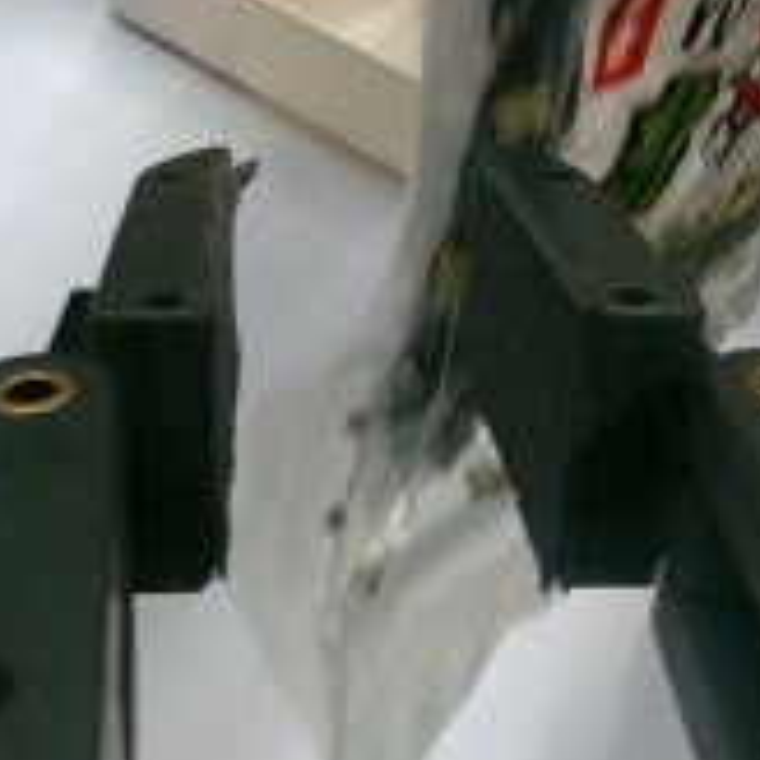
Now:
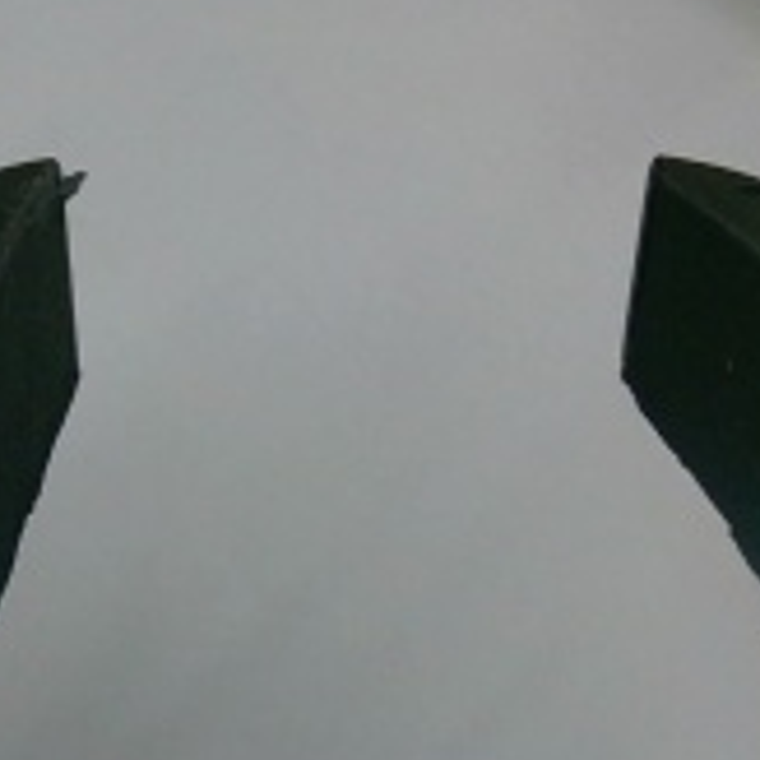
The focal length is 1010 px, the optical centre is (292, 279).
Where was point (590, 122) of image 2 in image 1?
hidden
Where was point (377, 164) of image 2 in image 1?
out of view
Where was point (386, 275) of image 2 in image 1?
out of view
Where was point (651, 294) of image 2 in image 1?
on the gripper
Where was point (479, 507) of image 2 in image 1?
out of view
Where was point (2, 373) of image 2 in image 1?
on the gripper
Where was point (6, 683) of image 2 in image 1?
out of view
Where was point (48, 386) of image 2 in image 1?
on the gripper
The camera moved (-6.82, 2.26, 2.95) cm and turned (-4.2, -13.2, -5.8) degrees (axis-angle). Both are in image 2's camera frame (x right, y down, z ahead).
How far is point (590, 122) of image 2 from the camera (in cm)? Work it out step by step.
Same point in image 1: hidden, so can't triangulate
Depth ≈ 30.6 cm
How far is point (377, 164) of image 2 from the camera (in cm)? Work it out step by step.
Same point in image 1: out of view, so can't triangulate
Depth ≈ 28.6 cm
